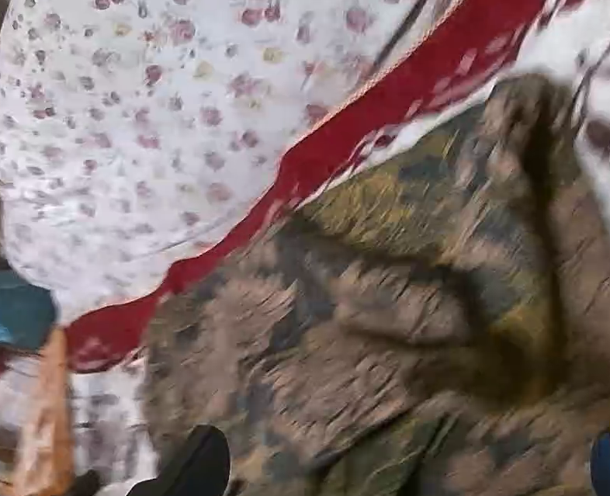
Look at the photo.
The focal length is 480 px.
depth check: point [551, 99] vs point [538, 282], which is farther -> point [551, 99]
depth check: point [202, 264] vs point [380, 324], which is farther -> point [202, 264]
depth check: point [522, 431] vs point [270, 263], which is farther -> point [270, 263]
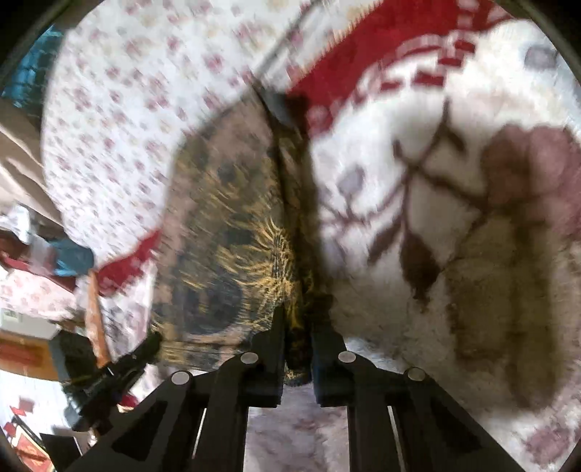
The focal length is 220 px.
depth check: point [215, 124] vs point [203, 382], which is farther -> point [215, 124]
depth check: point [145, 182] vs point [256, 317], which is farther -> point [145, 182]
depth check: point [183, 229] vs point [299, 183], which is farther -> point [183, 229]
